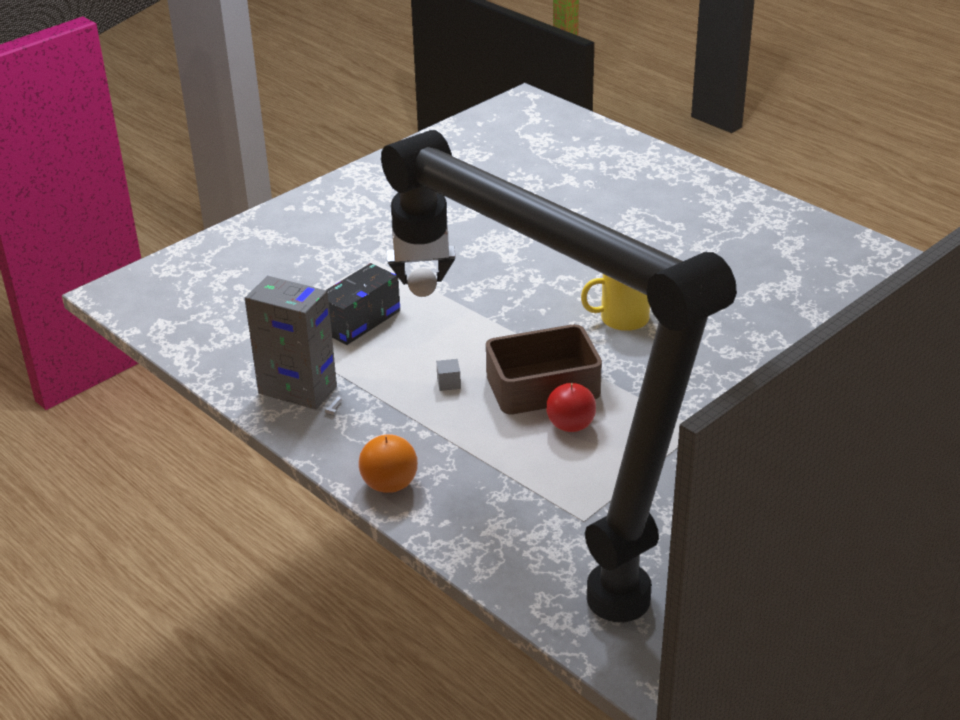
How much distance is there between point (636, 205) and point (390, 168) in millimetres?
922

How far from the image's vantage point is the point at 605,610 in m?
1.76

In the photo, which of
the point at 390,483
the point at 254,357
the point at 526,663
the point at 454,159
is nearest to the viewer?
the point at 454,159

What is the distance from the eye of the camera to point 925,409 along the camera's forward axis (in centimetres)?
172.6

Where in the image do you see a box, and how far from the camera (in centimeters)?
(362, 302), 224.0 centimeters

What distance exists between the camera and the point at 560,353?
2.20 m

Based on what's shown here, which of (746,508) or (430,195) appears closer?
(746,508)

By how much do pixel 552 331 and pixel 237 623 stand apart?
1.21 metres

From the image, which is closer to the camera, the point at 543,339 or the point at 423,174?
the point at 423,174

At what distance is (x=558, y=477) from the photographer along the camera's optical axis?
6.526 ft

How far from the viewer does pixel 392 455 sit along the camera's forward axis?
6.330 ft

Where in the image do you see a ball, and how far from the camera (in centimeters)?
(422, 282), 190.1 centimeters

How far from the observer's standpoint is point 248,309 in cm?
206.5

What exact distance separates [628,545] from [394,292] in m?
0.75

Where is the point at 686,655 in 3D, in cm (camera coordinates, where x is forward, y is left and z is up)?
(153.2, -22.1, -31.7)

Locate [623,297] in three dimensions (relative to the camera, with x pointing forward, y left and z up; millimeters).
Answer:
(2233, -224, 98)

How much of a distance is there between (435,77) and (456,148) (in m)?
1.79

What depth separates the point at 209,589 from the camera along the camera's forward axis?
309.8 centimetres

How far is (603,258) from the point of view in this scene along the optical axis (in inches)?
58.89
